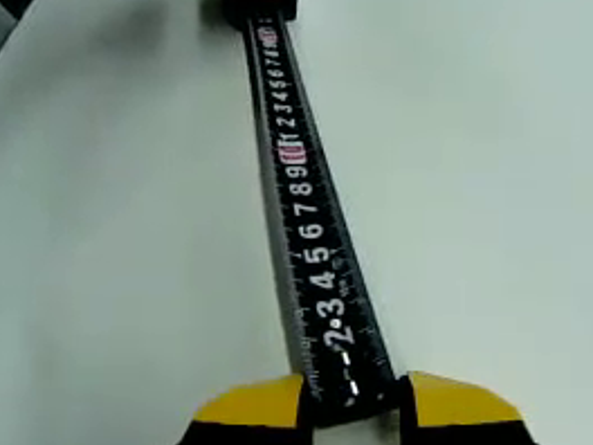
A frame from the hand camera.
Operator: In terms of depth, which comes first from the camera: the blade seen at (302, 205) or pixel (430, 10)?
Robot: The blade seen at (302, 205).
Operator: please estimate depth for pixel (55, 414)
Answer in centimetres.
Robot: 14.4 centimetres.
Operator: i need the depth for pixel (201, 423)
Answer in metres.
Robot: 0.088 metres.
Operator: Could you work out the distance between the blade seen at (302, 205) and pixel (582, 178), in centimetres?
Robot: 11.4 centimetres.
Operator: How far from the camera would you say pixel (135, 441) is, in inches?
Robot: 5.4 inches.
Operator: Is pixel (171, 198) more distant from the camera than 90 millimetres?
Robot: Yes.
